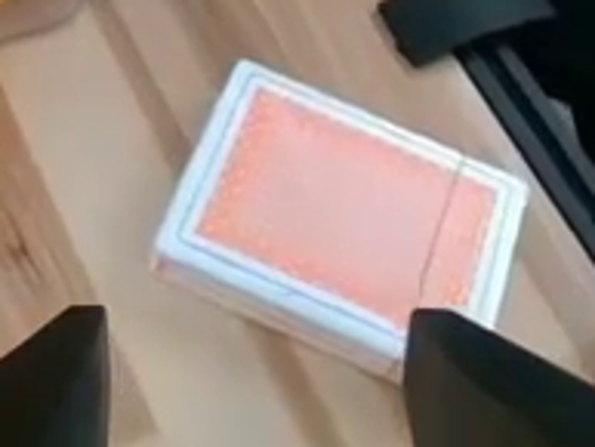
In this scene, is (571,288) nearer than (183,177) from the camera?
No

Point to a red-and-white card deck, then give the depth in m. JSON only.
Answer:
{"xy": [343, 217], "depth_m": 0.278}

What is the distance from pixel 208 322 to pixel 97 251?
0.036m

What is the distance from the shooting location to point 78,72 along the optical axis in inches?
11.61

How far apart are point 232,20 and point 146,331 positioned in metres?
0.109

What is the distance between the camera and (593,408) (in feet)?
0.270

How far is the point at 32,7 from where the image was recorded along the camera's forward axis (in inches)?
11.18

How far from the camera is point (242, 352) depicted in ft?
0.896

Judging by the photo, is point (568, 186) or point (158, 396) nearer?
point (158, 396)

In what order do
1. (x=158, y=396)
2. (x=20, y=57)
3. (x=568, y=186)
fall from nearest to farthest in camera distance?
(x=158, y=396) < (x=20, y=57) < (x=568, y=186)

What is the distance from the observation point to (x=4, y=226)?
0.268m

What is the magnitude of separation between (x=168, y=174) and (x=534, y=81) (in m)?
0.135

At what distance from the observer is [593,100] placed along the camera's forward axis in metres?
0.652

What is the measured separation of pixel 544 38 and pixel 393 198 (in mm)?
105

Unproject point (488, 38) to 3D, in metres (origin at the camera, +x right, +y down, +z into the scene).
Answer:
(0.062, -0.061, 0.337)

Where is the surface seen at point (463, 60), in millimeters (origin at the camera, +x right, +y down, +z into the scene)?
(54, -54, 338)

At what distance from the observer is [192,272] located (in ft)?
0.871

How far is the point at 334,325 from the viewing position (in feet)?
0.870
